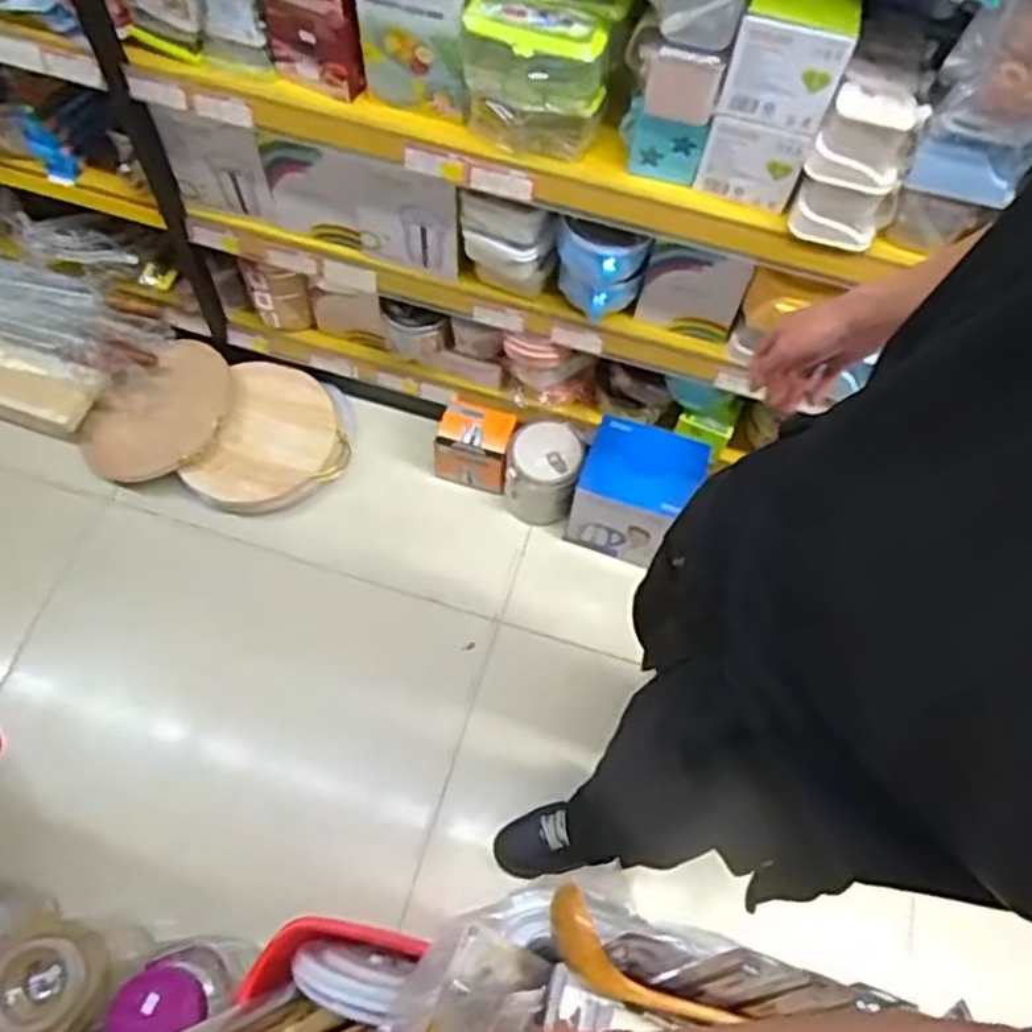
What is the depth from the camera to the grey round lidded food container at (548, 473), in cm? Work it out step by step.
Edges: (543, 420), (543, 526)
Physical size parallel to the image plane: about 19.9 cm
Size in pixels = 526 - 420 = 106 px
Focal length: about 820 px
Distance from the camera = focal length * physical size / size in pixels = 820 * 19.9 / 106 = 153.9 cm
